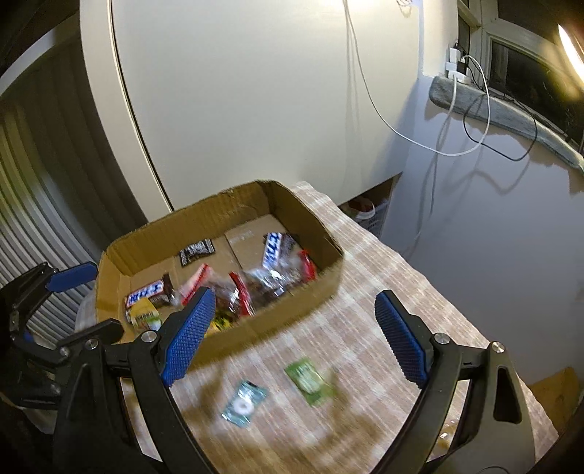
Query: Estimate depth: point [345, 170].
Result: In this image, the depth of point [345, 170] is roughly 18.9 inches.
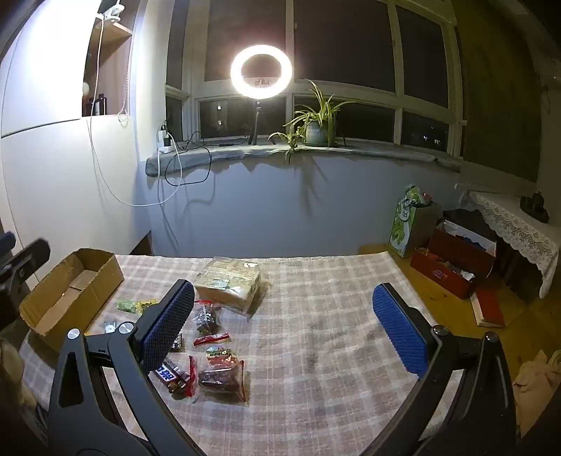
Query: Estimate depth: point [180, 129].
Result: In this image, the depth of point [180, 129] is roughly 50.6 inches.
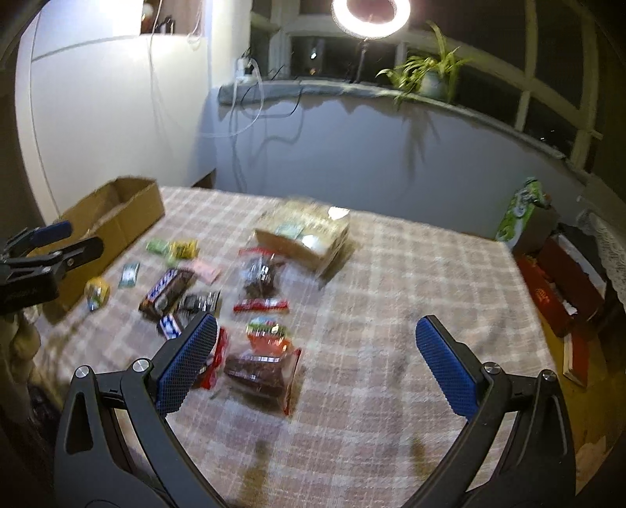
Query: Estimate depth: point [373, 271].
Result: In this image, the depth of point [373, 271] is roughly 11.3 inches.
